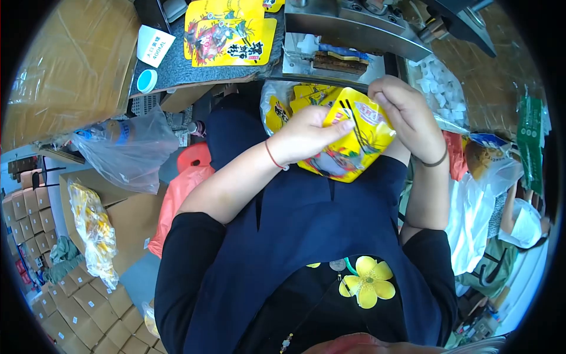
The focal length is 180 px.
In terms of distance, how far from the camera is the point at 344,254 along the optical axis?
22.8cm

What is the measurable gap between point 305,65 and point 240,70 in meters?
0.128

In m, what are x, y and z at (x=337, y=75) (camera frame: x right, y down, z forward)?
(0.117, -0.199, 0.305)

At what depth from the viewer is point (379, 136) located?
0.243m

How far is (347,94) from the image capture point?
0.217 metres

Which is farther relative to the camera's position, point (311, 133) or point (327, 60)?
point (327, 60)

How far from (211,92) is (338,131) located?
881 mm

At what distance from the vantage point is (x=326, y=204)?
12.02 inches

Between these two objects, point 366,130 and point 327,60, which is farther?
point 327,60

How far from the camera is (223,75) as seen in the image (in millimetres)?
318

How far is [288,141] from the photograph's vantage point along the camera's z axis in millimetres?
249

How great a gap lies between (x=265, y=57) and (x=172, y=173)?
1.149 m

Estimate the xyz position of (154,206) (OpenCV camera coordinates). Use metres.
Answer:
(-0.809, 0.189, 0.989)

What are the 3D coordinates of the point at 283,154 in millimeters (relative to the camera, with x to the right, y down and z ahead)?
(7, -32, 258)

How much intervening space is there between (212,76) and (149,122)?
45.9 centimetres

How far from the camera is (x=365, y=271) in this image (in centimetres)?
20.7

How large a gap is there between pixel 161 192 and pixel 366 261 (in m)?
1.275

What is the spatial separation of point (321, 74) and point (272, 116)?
170 millimetres

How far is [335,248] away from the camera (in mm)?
234

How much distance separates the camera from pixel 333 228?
0.250 m
